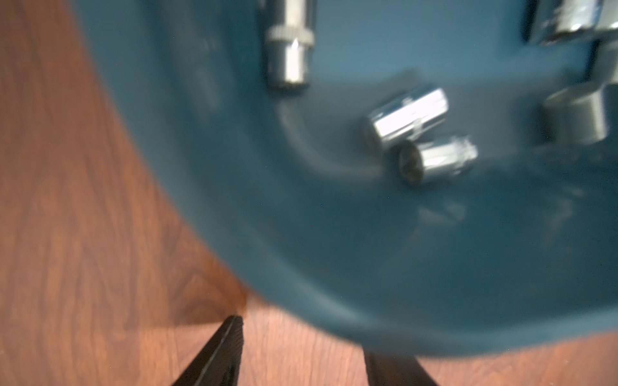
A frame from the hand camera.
How much jaw opening does the short socket at (432, 161) require?
1.4 centimetres
From the camera, how far is the short socket at (432, 161)?
7.7 centimetres
